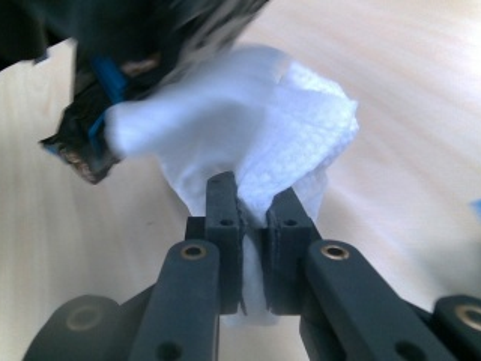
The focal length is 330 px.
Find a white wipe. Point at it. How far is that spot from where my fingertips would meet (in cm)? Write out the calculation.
Where the fingertips would meet: pixel (243, 199), depth ≈ 11.2 cm
White wipe: pixel (251, 118), depth ≈ 9.7 cm
Ahead = object depth - fingertip depth = 9.7 - 11.2 = -1.5 cm
Right of the fingertips ≈ 0.1 cm
Down from the fingertips ≈ -2.5 cm
Total distance = sqrt(ahead^2 + right^2 + down^2) = sqrt((-1.5)^2 + 0.1^2 + (-2.5)^2) = 2.9 cm
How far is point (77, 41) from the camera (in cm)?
6.5
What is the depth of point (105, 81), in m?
0.10
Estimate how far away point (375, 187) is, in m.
0.17
